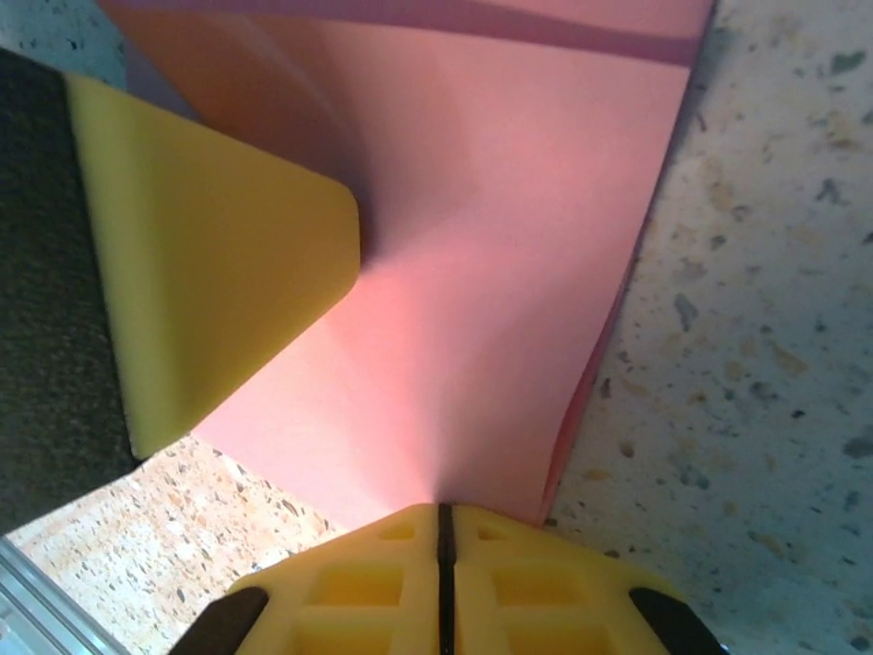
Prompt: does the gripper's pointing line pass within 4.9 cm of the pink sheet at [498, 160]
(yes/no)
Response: no

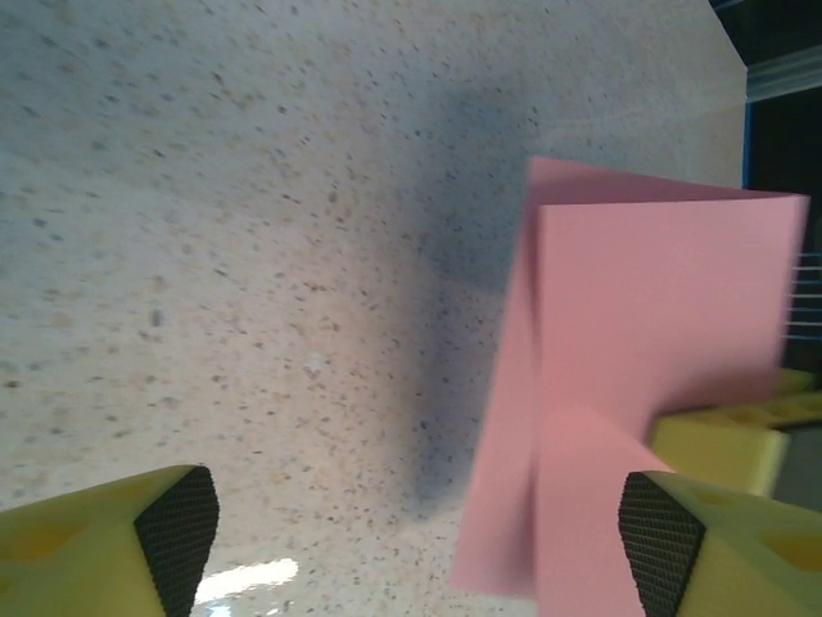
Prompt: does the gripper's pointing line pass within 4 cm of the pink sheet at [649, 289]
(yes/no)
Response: no

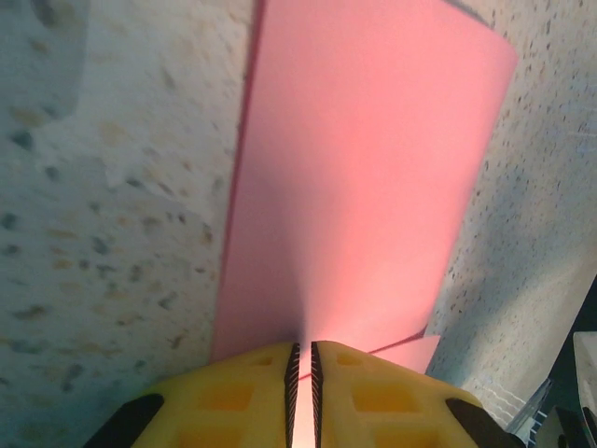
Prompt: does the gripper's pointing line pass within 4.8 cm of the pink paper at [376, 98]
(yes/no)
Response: no

